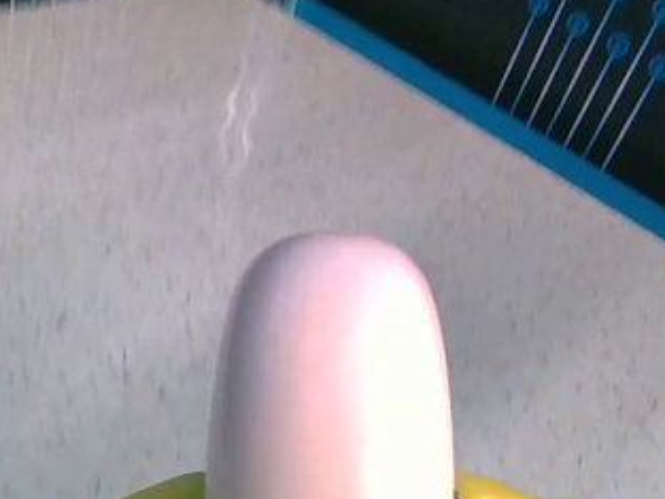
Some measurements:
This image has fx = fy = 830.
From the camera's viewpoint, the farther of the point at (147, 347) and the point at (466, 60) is the point at (466, 60).
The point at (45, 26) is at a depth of 59.6 centimetres.
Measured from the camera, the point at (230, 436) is 6.4 centimetres away.
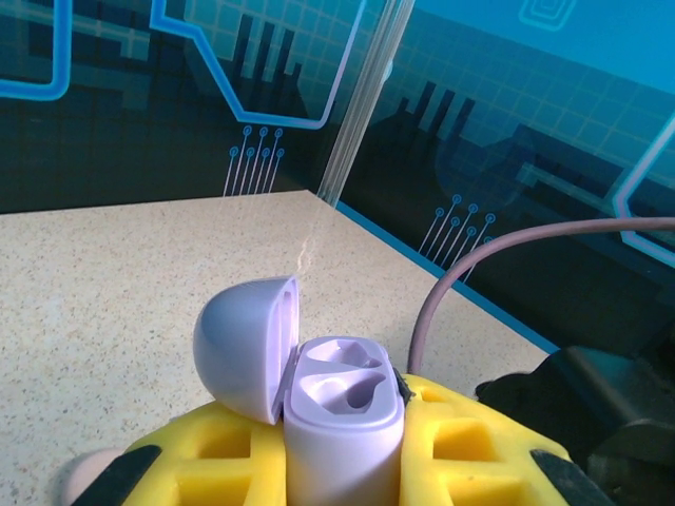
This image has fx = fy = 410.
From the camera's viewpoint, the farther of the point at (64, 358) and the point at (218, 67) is the point at (218, 67).
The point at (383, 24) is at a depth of 78.7 centimetres.
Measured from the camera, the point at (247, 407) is 6.4 centimetres away.
